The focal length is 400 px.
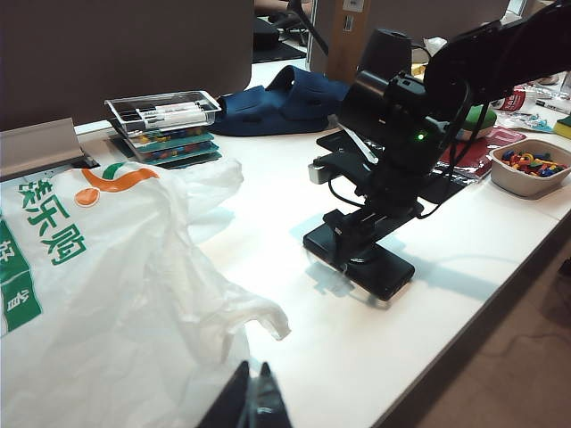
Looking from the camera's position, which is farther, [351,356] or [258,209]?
[258,209]

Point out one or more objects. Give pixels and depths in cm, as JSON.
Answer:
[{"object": "table", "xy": [268, 241], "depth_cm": 56.0}]

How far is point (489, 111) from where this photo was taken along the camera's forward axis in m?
0.865

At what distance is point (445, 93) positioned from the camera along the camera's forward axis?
1.196 feet

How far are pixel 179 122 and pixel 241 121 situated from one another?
14.7 centimetres

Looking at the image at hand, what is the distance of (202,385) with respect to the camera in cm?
32.4

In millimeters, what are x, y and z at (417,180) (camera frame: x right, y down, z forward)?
(131, -37, 428)

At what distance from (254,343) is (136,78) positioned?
580mm

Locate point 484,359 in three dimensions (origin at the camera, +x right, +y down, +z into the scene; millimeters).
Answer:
(548, 416, 1169)

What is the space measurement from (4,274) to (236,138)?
0.562 m

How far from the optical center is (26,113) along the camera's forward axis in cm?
66.7

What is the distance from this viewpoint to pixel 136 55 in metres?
0.745

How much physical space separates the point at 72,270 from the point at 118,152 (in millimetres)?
487

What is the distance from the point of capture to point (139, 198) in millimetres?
311

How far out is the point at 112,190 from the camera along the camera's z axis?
0.316 m

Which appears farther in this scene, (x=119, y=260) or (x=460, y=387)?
(x=460, y=387)

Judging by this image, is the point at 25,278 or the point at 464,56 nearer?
the point at 25,278

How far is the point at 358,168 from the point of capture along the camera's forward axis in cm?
48.2
